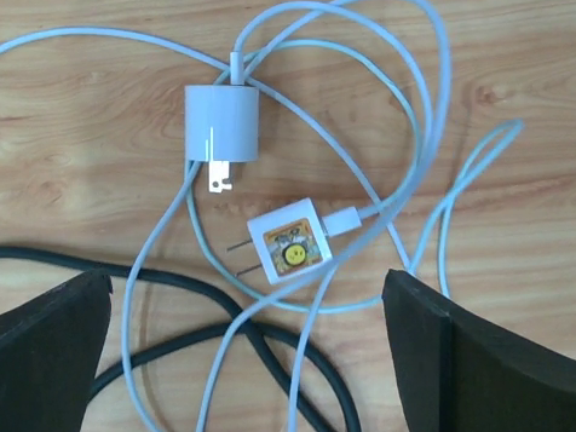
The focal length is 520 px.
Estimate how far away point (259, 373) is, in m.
0.27
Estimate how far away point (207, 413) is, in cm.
27.0
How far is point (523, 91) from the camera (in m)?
0.26
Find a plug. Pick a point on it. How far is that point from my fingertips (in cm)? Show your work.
Where the fingertips would meet: at (245, 282), depth ~ 14.9 cm
Plug: at (223, 107), depth ~ 23.0 cm
Forward = object depth - fingertip depth = 23.0 - 14.9 = 8.1 cm
Right of the fingertips ~ -1.3 cm
Down from the fingertips ~ -6.6 cm
Distance = sqrt(forward**2 + right**2 + down**2) = sqrt(8.1**2 + (-1.3)**2 + (-6.6)**2) = 10.5 cm
